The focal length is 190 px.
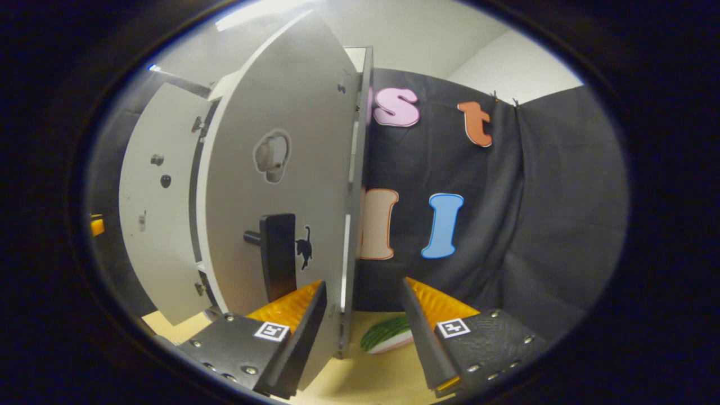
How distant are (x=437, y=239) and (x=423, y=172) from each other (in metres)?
0.332

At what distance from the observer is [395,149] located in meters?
0.676

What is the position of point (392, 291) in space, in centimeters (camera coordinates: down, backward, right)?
(44.1, -74.0, 14.5)

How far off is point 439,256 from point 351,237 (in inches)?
22.03

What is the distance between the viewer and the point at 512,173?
64.7 centimetres

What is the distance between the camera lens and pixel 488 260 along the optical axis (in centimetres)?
70.8

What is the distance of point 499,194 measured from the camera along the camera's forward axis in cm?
66.9

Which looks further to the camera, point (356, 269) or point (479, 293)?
point (479, 293)

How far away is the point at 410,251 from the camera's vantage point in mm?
725

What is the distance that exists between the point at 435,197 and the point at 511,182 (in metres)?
0.447

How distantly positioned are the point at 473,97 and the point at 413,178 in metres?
0.671

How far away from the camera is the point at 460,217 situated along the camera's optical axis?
2.305ft

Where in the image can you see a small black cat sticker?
(304, 246)

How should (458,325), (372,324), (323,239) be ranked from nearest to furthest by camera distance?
(458,325), (323,239), (372,324)

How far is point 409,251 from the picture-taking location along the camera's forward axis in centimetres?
72.6

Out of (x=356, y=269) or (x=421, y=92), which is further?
(x=421, y=92)

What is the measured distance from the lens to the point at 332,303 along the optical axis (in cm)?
30.1

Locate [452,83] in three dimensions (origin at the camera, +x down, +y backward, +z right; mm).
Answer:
(-747, -649, 489)
